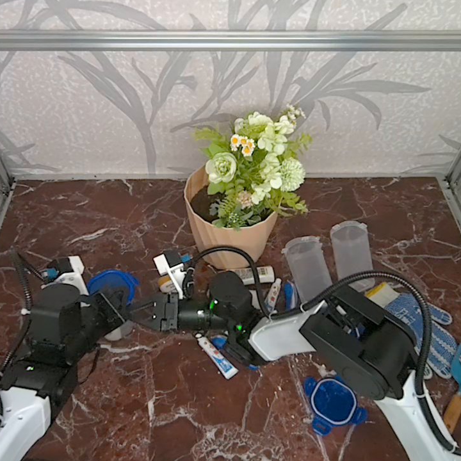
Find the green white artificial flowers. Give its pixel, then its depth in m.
(253, 173), 0.859 m
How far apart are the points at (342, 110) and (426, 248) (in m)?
0.378
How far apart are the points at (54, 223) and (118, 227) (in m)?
0.158
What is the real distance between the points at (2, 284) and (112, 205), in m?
0.315
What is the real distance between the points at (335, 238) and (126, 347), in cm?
51.8
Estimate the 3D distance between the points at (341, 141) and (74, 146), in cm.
68.0
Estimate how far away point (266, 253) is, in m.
1.071
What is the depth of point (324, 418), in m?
0.842
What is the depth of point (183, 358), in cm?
92.4
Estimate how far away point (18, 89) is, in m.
1.067
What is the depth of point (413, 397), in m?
0.594
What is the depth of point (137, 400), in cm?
87.3
